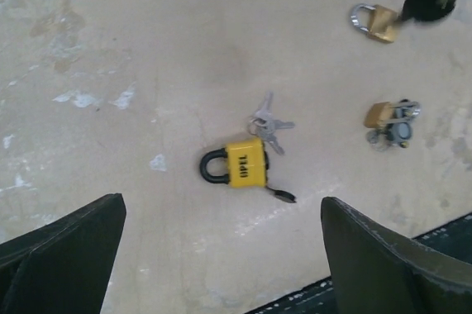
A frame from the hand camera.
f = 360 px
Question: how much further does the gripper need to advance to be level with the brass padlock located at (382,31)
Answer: 28.5 cm.

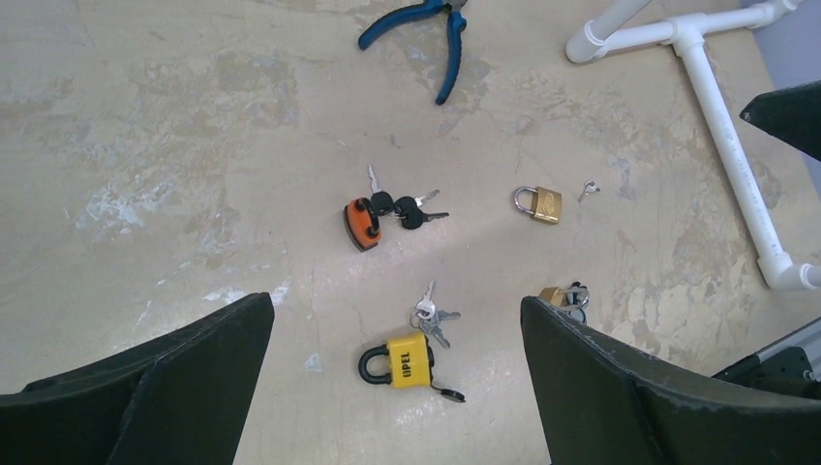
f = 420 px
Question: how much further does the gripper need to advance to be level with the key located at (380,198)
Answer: 22.3 cm.

